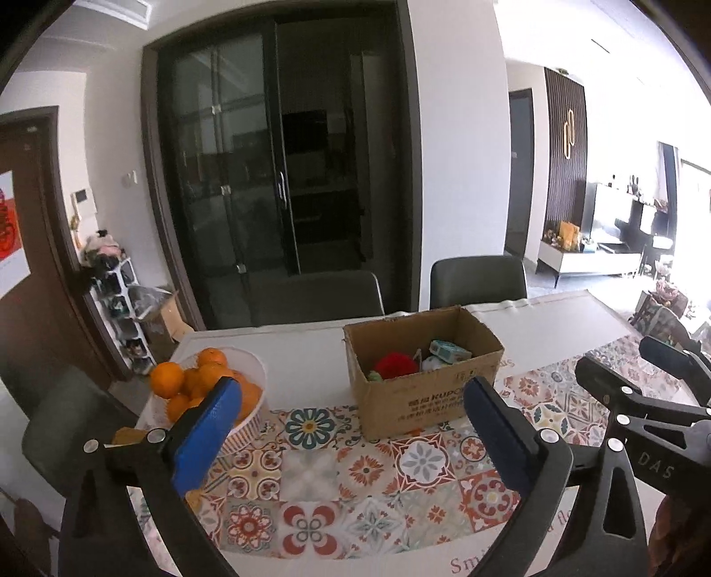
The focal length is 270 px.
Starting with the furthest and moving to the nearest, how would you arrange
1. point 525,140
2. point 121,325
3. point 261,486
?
point 525,140 > point 121,325 > point 261,486

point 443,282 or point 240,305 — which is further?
point 240,305

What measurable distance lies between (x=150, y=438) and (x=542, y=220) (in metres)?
3.218

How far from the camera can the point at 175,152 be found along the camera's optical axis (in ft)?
3.960

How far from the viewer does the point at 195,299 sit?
1702 mm

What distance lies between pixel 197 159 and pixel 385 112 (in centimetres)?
114.5

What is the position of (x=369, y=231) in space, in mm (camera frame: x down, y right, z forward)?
(-454, 112, 1731)

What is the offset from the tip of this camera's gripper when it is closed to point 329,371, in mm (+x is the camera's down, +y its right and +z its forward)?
(118, -50, 456)

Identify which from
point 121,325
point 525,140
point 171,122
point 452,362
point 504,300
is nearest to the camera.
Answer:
point 452,362

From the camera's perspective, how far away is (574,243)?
2066 millimetres

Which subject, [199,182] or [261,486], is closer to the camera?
[261,486]

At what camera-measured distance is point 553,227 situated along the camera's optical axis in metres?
2.317

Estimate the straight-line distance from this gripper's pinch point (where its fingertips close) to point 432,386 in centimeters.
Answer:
28.5

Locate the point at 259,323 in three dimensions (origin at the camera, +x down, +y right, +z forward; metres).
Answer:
(0.062, -0.266, 0.755)

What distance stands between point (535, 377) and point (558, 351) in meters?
0.141

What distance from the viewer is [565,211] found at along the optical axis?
222.1cm

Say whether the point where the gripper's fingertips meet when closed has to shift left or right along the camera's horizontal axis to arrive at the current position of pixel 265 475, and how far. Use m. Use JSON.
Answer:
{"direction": "left", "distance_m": 0.144}

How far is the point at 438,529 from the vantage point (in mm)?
274

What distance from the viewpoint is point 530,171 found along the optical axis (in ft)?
7.867

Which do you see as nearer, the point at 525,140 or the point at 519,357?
the point at 519,357

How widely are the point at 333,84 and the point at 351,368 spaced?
5.308 ft

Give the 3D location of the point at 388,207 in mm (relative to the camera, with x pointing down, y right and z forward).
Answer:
(-598, 229, 1641)

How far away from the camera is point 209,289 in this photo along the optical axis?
5.543 feet

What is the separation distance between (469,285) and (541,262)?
242.4 cm

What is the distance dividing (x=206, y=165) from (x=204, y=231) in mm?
419

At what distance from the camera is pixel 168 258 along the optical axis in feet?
4.659

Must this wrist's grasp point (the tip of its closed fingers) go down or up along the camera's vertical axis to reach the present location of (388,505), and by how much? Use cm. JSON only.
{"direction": "down", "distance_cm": 26.7}
